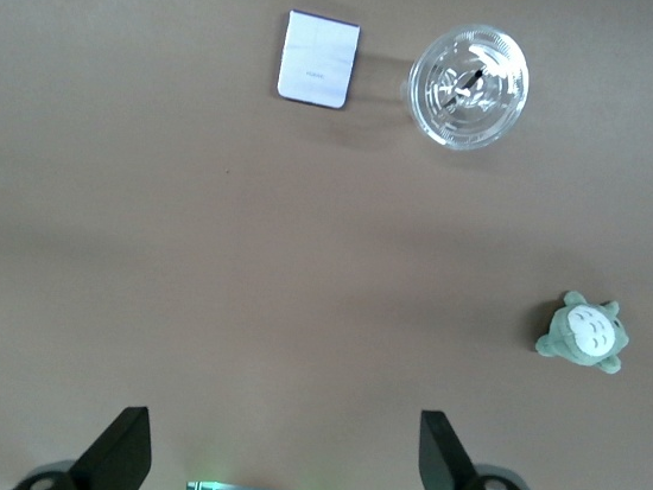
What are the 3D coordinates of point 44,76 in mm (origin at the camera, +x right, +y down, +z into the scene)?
(-306, -183, 493)

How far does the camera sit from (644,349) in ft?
2.08

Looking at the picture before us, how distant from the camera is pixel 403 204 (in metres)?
0.56

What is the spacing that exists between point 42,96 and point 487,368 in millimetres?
643

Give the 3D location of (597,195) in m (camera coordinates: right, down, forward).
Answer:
(0.332, -0.061, 0.565)

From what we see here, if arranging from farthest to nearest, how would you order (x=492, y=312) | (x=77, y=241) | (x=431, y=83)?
(x=492, y=312), (x=77, y=241), (x=431, y=83)

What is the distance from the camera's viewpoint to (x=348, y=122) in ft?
1.73

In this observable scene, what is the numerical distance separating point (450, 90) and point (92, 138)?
1.280 feet

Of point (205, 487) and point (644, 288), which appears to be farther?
point (205, 487)

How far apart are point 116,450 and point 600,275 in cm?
63.0

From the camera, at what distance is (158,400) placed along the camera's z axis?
622 millimetres

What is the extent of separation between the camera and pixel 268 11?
48.8 cm

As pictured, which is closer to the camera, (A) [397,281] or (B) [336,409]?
(A) [397,281]

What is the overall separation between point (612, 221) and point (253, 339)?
1.573 feet

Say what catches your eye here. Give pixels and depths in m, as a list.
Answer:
- grey-green plush [588, 332]: 0.554 m

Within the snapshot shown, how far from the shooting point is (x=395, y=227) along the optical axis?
56.5cm

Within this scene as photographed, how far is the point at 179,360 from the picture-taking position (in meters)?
0.60

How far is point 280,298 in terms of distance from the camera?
1.918 ft
